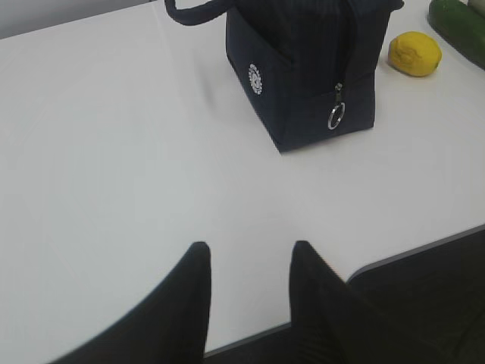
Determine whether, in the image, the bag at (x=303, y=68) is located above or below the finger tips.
In the image, the bag at (x=303, y=68) is above the finger tips.
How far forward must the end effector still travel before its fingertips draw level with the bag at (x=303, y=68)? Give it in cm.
Approximately 27.1 centimetres.
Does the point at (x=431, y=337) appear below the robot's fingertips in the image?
Yes.
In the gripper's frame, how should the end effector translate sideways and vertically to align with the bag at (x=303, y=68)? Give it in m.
It's 0.055 metres right and 0.034 metres up in the gripper's frame.
